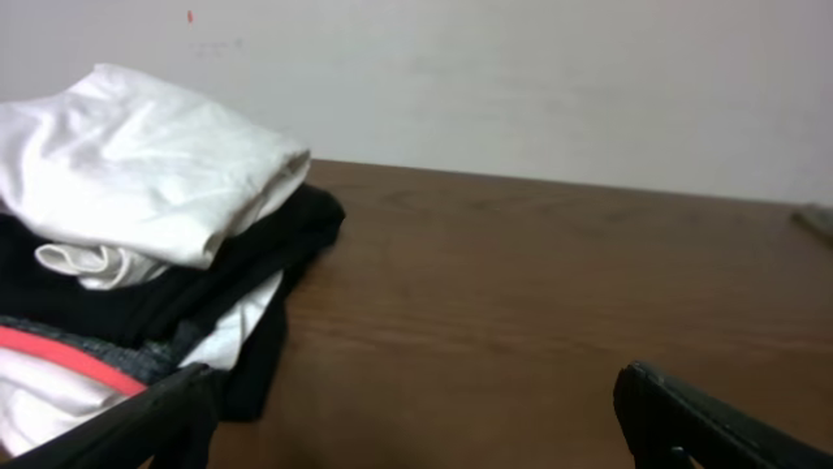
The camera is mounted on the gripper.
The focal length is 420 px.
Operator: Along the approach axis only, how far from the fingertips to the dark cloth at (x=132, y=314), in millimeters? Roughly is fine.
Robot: About 106 millimetres
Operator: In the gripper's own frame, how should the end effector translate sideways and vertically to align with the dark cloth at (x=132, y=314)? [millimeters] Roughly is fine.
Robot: 149 millimetres left, 60 millimetres down
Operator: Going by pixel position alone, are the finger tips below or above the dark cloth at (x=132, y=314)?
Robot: Below
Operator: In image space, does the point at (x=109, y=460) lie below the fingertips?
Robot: Yes
